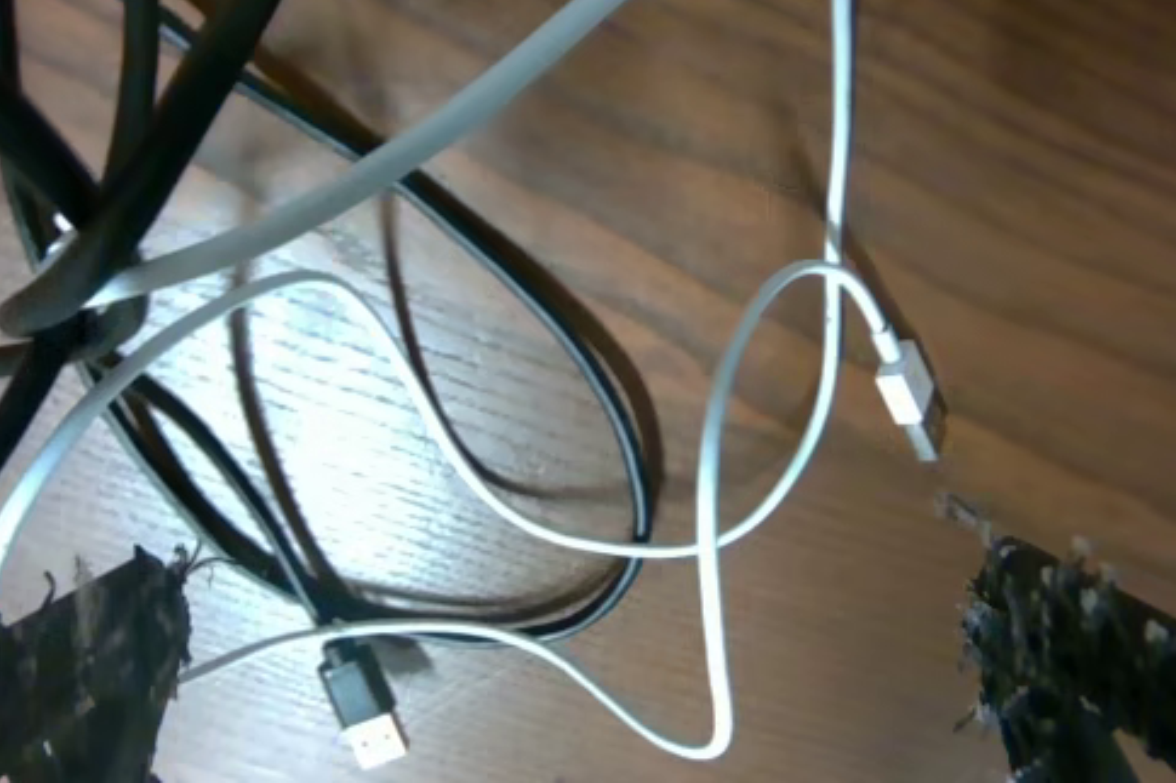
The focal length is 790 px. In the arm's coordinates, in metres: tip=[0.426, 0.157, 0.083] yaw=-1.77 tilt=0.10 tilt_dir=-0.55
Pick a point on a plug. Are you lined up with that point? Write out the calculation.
Plug: at (908, 384)
Where the gripper would land: (545, 361)
Gap right in the image ≈ 0.082 m
Gap up in the image ≈ -0.003 m
Image right, in the arm's axes = (cos(yaw), sin(yaw)) = (cos(-1.77), sin(-1.77)) = (-0.198, -0.980)
Image up, in the arm's axes = (-sin(yaw), cos(yaw)) = (0.980, -0.198)
Move = gap right · image right + gap up · image up = 0.082 · (-0.198, -0.980) + (-0.003) · (0.980, -0.198) = (-0.019, -0.080) m
Target = tip + move = (0.426, 0.157) + (-0.019, -0.080) = (0.407, 0.077) m
Length of the move = √((-0.019)² + (-0.080)²) = 0.082 m
Lined up (within 0.02 m)? 0.082 ≥ 0.02, so no
